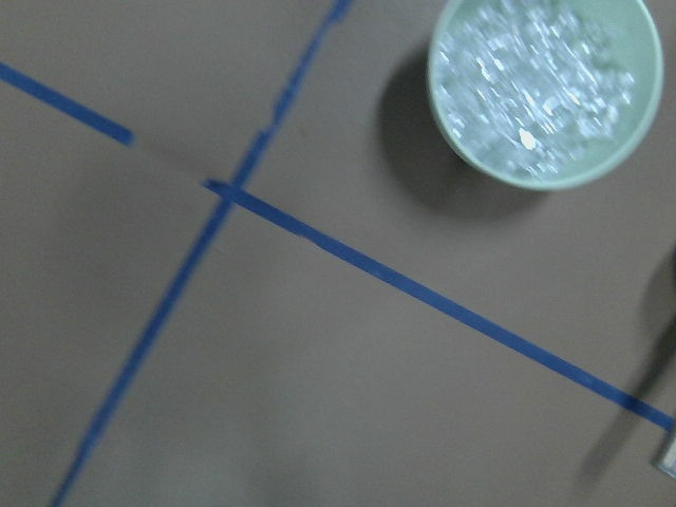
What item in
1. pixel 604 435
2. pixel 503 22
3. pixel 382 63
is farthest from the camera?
pixel 604 435

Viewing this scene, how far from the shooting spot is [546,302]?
0.340 metres

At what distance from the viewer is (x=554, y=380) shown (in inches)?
13.54

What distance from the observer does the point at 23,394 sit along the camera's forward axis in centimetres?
31.6

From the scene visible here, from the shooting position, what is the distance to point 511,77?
0.300 metres

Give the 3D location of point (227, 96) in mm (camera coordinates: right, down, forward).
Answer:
(-72, -100, 315)

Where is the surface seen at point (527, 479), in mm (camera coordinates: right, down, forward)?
(134, 161, 346)

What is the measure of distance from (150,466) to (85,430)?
0.049 meters

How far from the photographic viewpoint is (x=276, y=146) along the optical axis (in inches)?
12.58

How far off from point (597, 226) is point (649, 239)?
1.56 inches

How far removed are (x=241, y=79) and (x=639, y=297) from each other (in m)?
0.312

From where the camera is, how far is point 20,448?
1.042ft

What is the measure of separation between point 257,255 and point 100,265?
0.328 feet

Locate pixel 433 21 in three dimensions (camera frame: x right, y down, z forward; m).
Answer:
(0.062, -0.152, 0.323)

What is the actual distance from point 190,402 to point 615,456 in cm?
30.3

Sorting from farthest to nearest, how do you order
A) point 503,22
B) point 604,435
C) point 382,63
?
point 604,435 → point 382,63 → point 503,22

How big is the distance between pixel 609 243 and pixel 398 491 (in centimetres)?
22.7

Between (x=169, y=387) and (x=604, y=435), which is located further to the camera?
(x=604, y=435)

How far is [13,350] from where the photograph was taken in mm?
314

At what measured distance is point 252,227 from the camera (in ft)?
1.054

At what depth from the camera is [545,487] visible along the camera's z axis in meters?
0.348

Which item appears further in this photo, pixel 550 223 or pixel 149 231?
pixel 550 223
